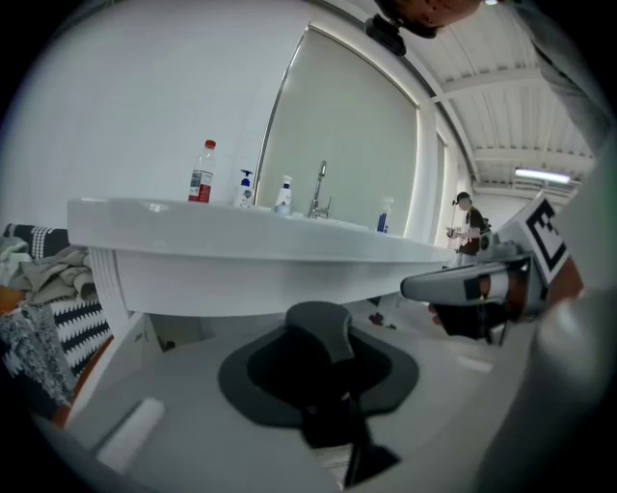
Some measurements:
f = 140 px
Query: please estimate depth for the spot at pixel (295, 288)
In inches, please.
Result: Somewhere near 7.9 inches.
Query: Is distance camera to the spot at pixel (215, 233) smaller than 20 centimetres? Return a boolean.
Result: true
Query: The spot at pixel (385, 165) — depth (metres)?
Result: It's roughly 1.076 metres from the lens.
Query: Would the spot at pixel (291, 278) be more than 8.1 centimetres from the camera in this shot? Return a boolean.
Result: true
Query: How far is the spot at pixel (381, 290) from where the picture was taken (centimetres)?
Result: The camera is 30.3 centimetres from the spot at pixel (381, 290).
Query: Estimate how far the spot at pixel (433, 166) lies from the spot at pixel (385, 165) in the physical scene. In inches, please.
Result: Best guess: 29.8 inches.
